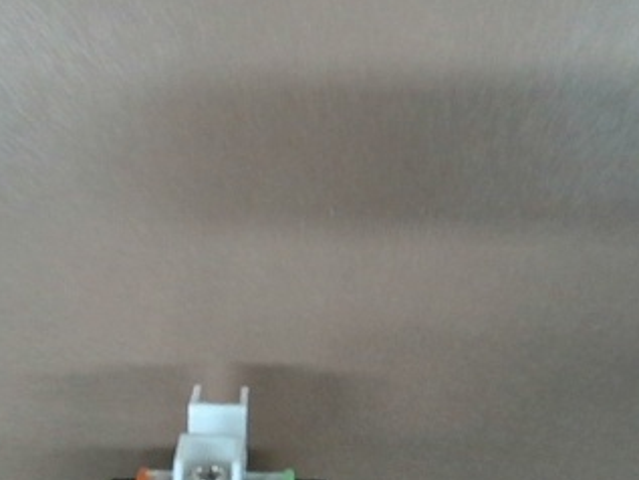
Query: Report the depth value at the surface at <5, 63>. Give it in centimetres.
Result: I'd say 15 centimetres.
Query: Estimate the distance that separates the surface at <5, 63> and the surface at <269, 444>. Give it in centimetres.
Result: About 10 centimetres.
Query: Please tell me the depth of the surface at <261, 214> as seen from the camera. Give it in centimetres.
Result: It's 16 centimetres away.
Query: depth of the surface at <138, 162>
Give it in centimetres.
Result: It's about 16 centimetres away.
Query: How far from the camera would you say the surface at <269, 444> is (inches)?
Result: I'd say 7 inches.
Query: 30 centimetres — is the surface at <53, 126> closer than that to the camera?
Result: yes
